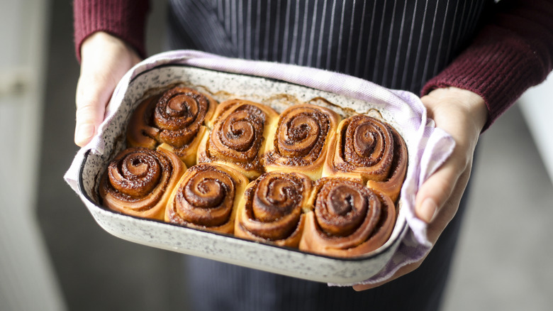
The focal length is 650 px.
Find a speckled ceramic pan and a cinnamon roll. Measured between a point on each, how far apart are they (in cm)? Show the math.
Speckled ceramic pan: at (226, 241), depth ≈ 54.3 cm
Cinnamon roll: at (347, 219), depth ≈ 57.1 cm
Gap in the image plane ≈ 10.5 cm
Depth gap = 57.1 - 54.3 = 2.8 cm
Straight-line distance = √(gap in the image plane² + depth gap²) = √(10.5² + 2.8²) = 10.9 cm
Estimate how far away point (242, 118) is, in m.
0.655
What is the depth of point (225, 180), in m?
0.610
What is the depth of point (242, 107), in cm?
66.6
